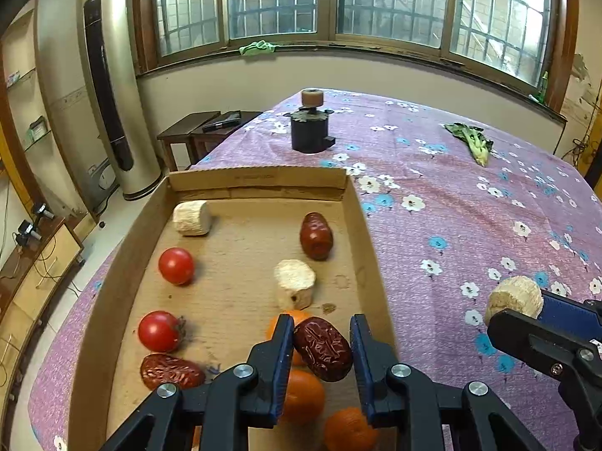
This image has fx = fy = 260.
Question: To grasp the wrinkled dark red date, what opening width is needed in millimeters? Answer in JSON.
Answer: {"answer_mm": 21}

Question: In this image, which is closer: the cardboard tray or the cork-like knob? Answer in JSON.
Answer: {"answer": "cardboard tray"}

Question: Judging from the image, how far is the cardboard tray @ (259, 181) from the cork-like knob @ (312, 99) in millimeters? Answer in JSON.
Answer: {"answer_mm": 165}

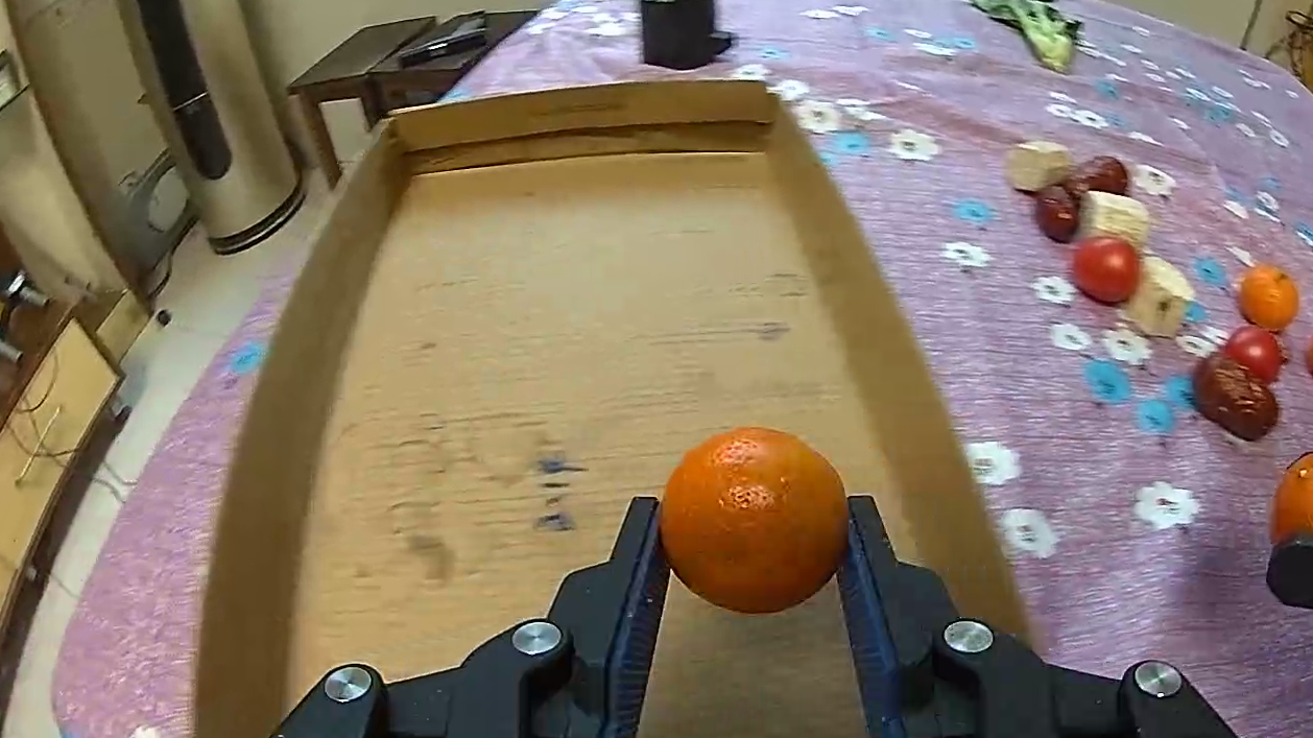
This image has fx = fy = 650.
Question: To grasp the round orange mandarin, what opening width is needed in millimeters? Answer in JSON.
Answer: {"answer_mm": 33}

Question: In this image, which is closer: the round orange mandarin or the purple flowered tablecloth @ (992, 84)? Answer in JSON.
Answer: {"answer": "round orange mandarin"}

Question: Judging from the image, how far is the purple flowered tablecloth from the round orange mandarin @ (754, 519) in millimeters? Answer in JSON.
Answer: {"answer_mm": 422}

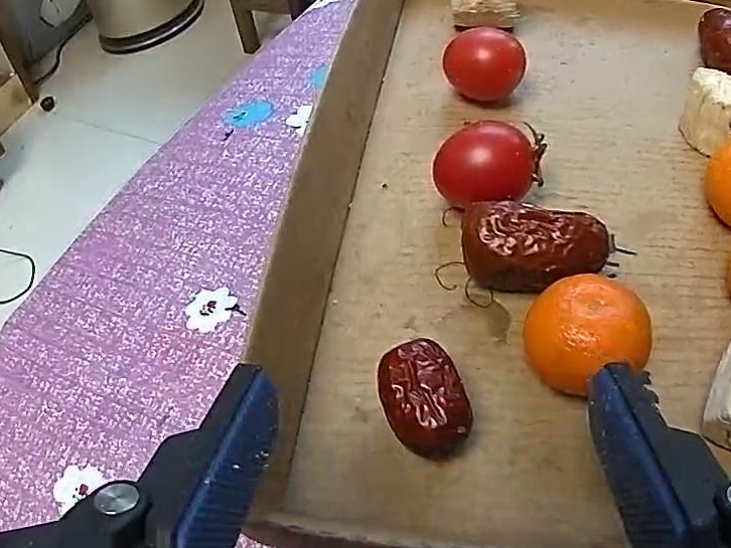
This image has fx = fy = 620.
Question: To grasp the date, what opening width is needed in millimeters? Answer in JSON.
Answer: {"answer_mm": 21}

Question: In this image, which is closer: the date or the shallow cardboard tray? Answer in JSON.
Answer: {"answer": "date"}

Question: Judging from the image, how far is the date @ (425, 395) from the shallow cardboard tray @ (613, 74) in millimeters? Answer in JSON.
Answer: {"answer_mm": 179}

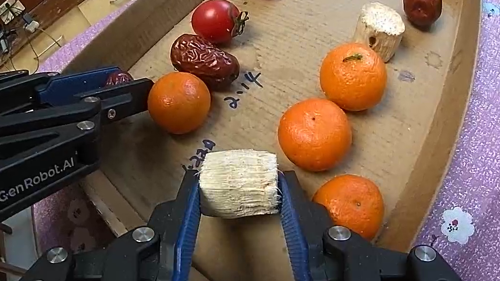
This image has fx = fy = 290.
Question: To grasp the pale sugarcane chunk, what opening width is needed in millimeters? Answer in JSON.
Answer: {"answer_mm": 30}

Question: Judging from the image, how far is the shallow cardboard tray @ (464, 80) from the pale sugarcane chunk @ (238, 190) in millimeters? Answer in JSON.
Answer: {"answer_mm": 125}

